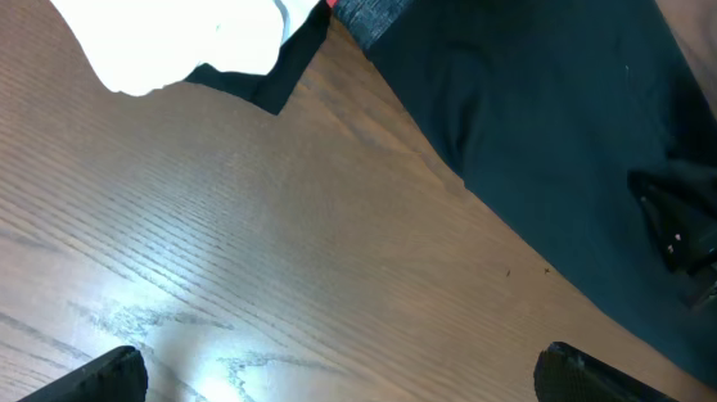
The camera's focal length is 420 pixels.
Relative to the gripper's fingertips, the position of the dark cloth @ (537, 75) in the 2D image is higher.
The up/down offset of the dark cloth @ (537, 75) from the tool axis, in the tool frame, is 3 centimeters up.
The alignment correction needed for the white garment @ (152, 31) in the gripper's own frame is 11 centimeters left and 6 centimeters up.
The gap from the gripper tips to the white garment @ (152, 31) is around 24 centimeters.
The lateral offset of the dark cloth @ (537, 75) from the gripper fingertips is 16 centimeters right.
